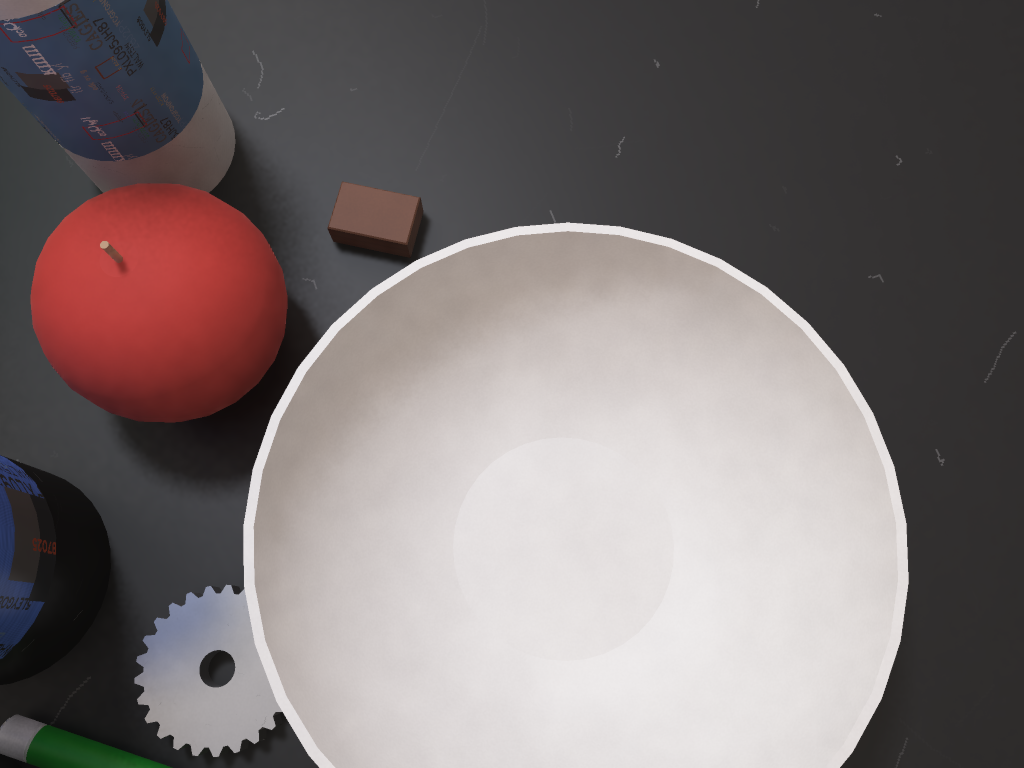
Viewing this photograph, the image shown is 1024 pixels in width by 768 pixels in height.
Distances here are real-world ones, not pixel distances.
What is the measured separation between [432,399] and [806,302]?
0.150 metres

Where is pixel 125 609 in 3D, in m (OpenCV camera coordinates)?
(-0.136, 0.079, 0.314)

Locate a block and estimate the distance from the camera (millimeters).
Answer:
(376, 219), 341 millimeters

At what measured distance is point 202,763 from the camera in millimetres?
300

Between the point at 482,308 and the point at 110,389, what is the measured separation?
0.400 feet

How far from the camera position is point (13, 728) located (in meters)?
0.292

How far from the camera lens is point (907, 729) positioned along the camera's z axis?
30.3 centimetres

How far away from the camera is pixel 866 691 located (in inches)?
9.81

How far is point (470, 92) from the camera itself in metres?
0.372

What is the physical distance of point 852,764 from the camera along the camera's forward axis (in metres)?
0.300

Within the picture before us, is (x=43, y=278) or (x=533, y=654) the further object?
(x=533, y=654)

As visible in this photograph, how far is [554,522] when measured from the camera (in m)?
0.318

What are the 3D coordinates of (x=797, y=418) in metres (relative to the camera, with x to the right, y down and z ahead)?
(0.094, 0.011, 0.294)

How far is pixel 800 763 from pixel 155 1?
301 millimetres

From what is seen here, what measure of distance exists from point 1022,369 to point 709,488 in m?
0.133

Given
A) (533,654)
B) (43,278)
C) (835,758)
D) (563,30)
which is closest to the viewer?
(835,758)

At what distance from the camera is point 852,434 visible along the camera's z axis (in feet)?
0.903

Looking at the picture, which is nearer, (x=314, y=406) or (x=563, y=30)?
(x=314, y=406)
